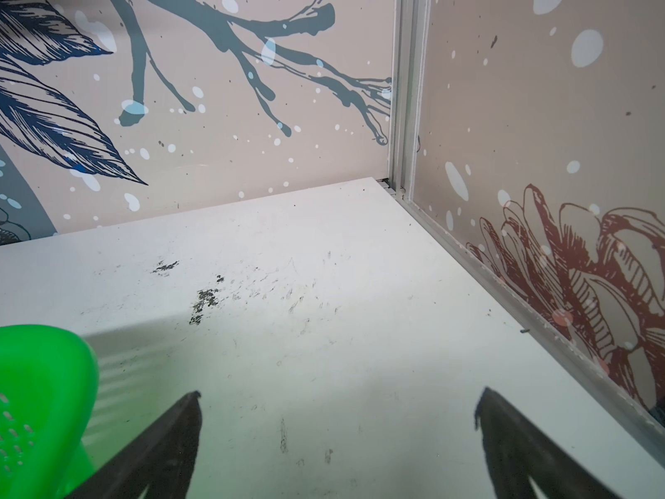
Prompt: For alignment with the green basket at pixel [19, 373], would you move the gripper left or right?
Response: left

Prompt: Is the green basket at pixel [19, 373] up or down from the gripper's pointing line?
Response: down

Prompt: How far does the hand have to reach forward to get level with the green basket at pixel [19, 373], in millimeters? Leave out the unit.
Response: 41

